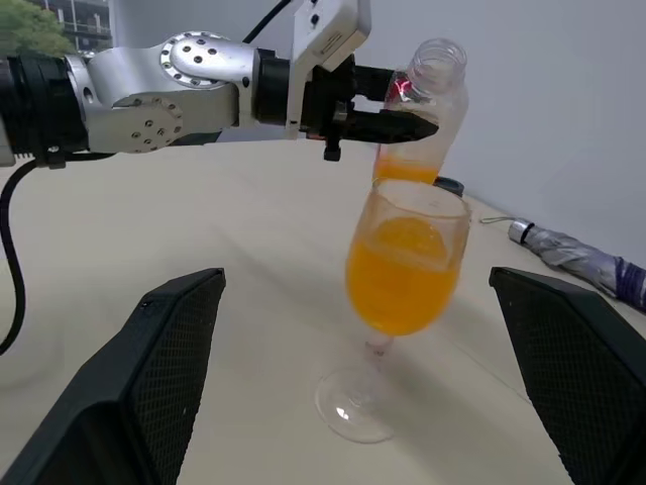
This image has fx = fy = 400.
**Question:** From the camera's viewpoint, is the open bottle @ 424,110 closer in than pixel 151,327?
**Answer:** No

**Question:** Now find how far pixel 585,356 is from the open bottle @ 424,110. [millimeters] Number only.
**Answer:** 249

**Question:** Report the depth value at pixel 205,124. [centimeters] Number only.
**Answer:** 28.3

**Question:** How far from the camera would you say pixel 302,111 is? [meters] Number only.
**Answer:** 0.278

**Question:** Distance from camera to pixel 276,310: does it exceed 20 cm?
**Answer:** Yes

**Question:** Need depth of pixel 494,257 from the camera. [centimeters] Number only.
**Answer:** 56.2

